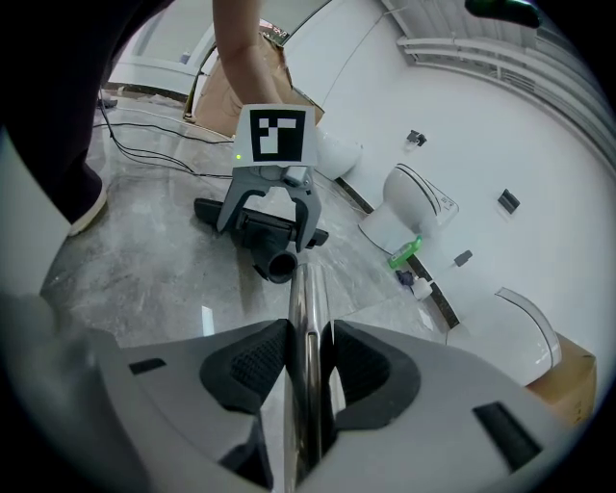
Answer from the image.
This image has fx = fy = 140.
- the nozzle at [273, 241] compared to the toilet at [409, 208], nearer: nozzle
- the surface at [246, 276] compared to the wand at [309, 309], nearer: wand at [309, 309]
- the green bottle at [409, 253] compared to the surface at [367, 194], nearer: green bottle at [409, 253]
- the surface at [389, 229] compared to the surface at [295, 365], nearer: surface at [295, 365]
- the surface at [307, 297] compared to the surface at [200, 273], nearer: surface at [307, 297]
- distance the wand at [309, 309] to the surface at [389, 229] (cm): 87.1
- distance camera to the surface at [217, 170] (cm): 38.5
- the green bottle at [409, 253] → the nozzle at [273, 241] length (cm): 77.8
